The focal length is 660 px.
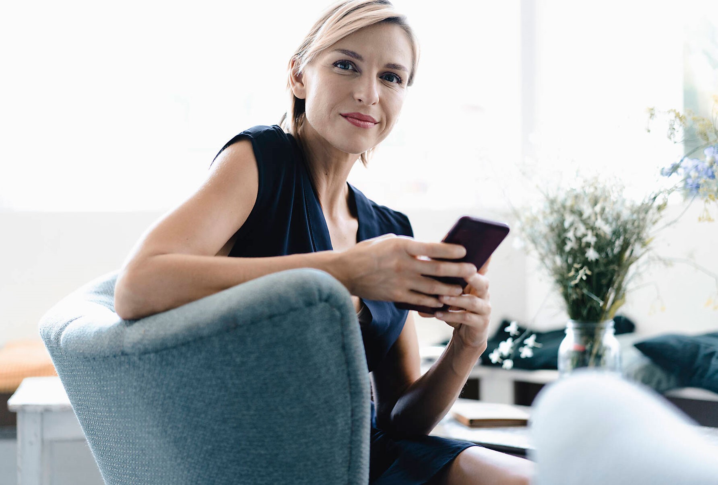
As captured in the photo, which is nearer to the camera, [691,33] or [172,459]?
[172,459]

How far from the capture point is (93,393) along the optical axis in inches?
30.0

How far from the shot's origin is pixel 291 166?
3.57 feet

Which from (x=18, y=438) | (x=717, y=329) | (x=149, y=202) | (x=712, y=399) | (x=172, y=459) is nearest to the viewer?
(x=172, y=459)

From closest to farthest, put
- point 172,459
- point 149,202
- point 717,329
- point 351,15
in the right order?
point 172,459
point 351,15
point 717,329
point 149,202

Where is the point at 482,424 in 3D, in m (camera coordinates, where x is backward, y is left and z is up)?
(-1.73, -0.32, -0.47)

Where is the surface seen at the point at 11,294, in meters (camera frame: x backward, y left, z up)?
(-3.35, 1.76, -0.26)

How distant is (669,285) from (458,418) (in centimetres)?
190

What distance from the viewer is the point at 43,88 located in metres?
3.60

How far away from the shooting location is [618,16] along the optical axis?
11.7 feet

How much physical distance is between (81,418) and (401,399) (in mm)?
553

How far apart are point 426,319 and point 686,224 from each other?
137 cm

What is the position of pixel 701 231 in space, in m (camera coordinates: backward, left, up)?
(-3.10, -1.61, 0.05)

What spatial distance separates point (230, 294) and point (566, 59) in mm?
3670

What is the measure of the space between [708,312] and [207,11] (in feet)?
10.2

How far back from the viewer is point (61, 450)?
2676 millimetres

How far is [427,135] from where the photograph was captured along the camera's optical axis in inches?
162

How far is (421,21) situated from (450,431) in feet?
9.94

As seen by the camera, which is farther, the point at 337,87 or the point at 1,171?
the point at 1,171

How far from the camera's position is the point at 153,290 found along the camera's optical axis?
0.73 metres

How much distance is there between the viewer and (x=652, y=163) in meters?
2.15

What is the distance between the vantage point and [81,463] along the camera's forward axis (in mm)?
2639

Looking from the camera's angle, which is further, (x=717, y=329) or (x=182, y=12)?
(x=182, y=12)
